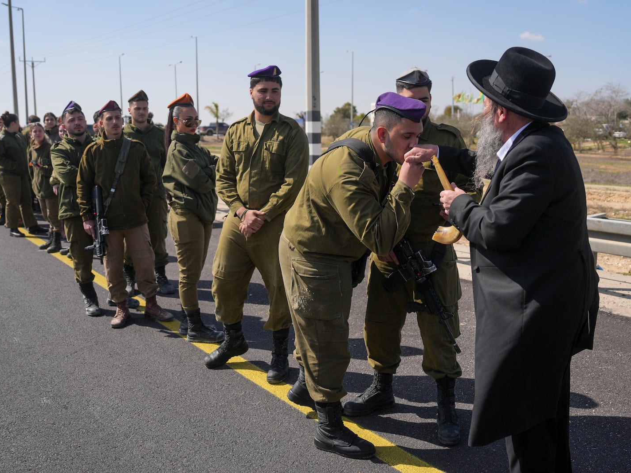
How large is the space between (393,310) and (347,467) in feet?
3.41

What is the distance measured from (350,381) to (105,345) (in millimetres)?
2302

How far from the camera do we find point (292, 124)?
4.64m

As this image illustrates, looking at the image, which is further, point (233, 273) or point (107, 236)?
point (107, 236)

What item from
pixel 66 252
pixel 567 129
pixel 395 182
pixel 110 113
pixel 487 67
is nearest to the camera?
pixel 487 67

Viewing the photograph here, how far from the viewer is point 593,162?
29305 millimetres

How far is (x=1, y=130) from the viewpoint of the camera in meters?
12.5

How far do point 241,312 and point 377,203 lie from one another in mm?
2043

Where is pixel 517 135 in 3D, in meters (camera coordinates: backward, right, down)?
(-2.61, 0.89, -0.44)

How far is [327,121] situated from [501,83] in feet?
228

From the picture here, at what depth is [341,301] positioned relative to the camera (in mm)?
3436

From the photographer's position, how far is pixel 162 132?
7631 millimetres

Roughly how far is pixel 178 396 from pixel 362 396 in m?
1.32

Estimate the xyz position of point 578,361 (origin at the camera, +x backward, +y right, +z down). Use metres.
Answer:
(-4.63, 2.05, 0.97)

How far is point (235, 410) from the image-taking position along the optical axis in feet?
13.2

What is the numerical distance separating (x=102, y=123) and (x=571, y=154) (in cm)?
470

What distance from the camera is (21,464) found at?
11.1 ft

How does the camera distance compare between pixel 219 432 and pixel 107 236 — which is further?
pixel 107 236

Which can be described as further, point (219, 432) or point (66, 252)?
point (66, 252)

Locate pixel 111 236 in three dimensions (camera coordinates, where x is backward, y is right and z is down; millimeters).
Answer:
(-5960, -2038, -4)

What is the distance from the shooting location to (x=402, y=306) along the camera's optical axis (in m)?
3.90

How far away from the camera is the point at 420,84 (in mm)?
3932

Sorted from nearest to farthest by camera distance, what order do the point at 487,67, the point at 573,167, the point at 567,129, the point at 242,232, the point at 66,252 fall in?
1. the point at 573,167
2. the point at 487,67
3. the point at 242,232
4. the point at 66,252
5. the point at 567,129
